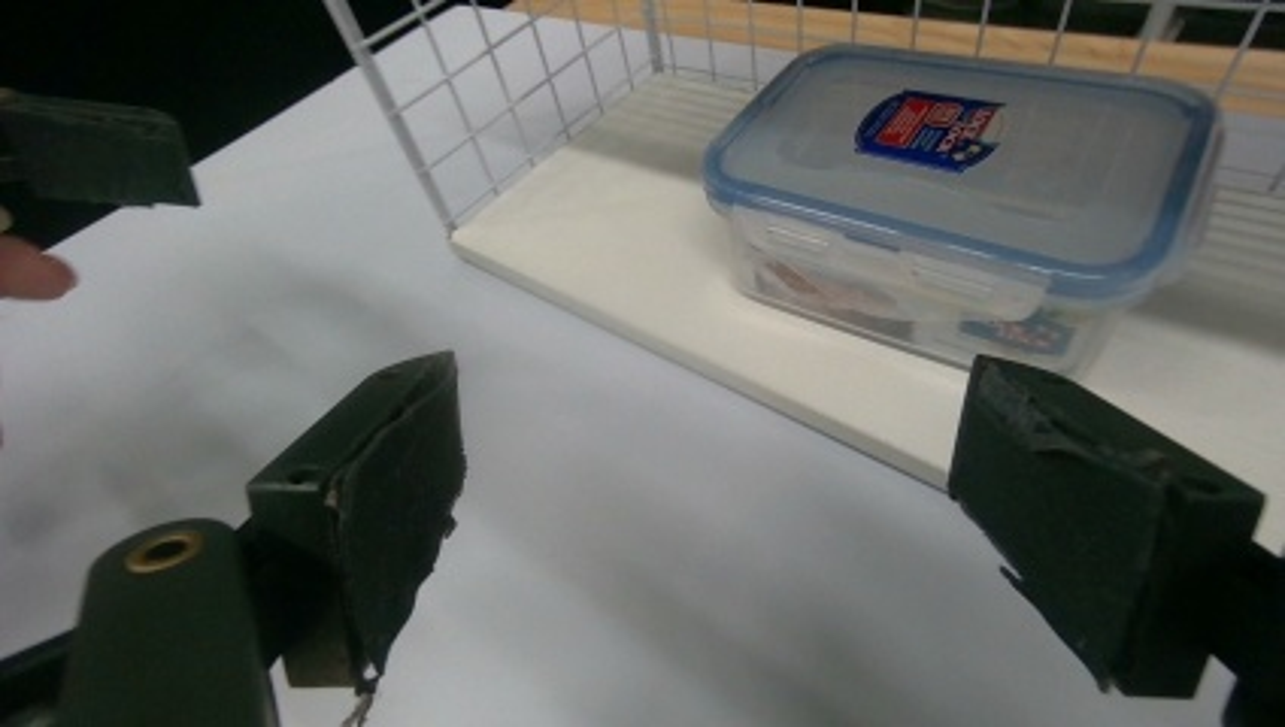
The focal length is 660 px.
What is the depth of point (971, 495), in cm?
9.1
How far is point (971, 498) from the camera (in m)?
0.091
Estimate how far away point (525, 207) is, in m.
0.296
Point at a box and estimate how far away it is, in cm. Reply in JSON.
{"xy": [962, 195], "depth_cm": 17.0}
